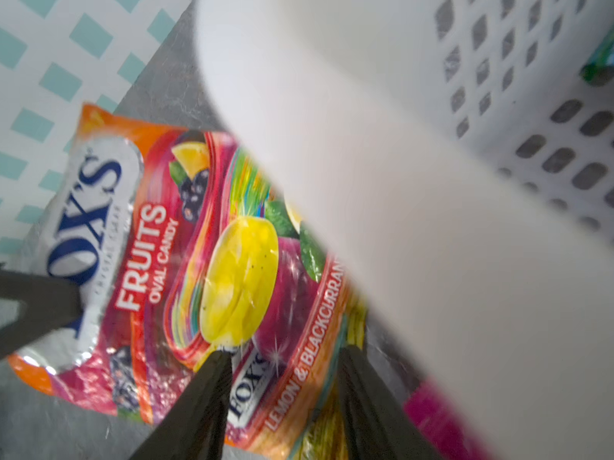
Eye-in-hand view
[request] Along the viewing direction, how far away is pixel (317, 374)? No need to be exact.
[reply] Somewhere near 0.10m.
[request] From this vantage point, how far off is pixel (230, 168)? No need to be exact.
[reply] Estimated at 0.11m.
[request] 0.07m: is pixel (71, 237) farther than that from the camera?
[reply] yep
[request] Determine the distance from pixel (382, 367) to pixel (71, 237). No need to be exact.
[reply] approx 0.14m
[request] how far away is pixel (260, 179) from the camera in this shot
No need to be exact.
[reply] I'd estimate 0.11m.
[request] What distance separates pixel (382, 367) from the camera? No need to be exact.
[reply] Maybe 0.11m.
